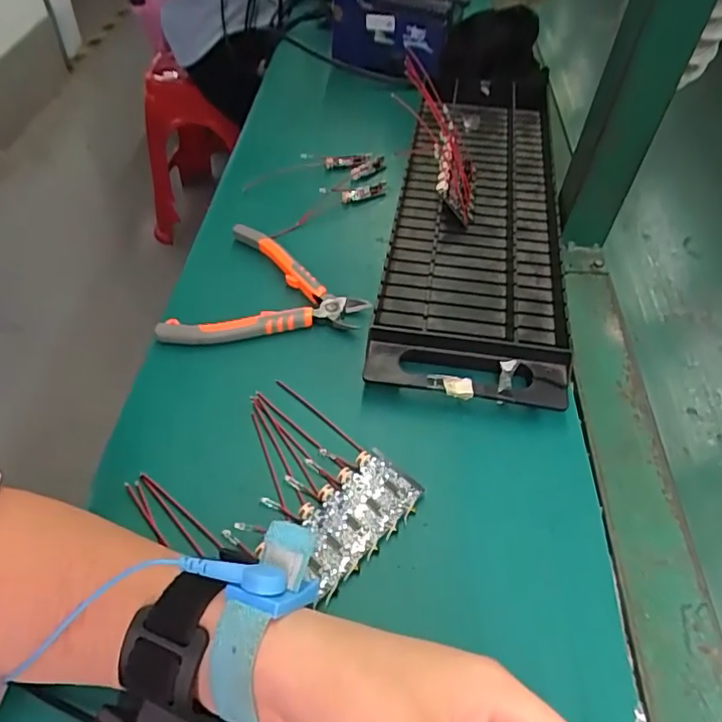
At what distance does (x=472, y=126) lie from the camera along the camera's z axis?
22.60 inches

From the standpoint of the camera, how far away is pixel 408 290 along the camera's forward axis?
44.6 cm

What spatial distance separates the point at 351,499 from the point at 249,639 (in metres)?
0.137

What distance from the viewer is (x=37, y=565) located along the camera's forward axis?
0.807ft

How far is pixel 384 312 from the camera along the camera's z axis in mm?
433

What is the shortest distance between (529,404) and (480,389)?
33 mm

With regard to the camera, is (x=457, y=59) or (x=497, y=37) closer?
(x=497, y=37)

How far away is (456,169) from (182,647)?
42.3 centimetres

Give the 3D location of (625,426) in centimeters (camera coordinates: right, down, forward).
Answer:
(17.4, 4.3, 37.0)

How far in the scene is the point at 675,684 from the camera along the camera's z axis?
276 mm

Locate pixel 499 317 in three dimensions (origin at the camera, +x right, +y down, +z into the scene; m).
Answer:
(0.104, -0.033, 0.424)

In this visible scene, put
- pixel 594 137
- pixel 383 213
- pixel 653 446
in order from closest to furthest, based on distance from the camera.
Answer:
1. pixel 653 446
2. pixel 594 137
3. pixel 383 213

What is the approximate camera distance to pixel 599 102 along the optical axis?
15.72 inches

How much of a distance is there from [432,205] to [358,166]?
0.091 metres

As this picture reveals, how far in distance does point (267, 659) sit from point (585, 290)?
1.215 feet

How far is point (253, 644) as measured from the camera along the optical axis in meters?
0.193

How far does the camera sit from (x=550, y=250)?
47.0 centimetres

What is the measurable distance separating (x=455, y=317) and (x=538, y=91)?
0.367 meters

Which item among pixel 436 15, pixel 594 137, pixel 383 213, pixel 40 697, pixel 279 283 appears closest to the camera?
pixel 40 697

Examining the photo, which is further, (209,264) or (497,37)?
(497,37)

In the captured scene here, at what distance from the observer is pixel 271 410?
14.72 inches

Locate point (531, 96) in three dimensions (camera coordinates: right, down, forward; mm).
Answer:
(193, -300, 639)

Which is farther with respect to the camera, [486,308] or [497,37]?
[497,37]
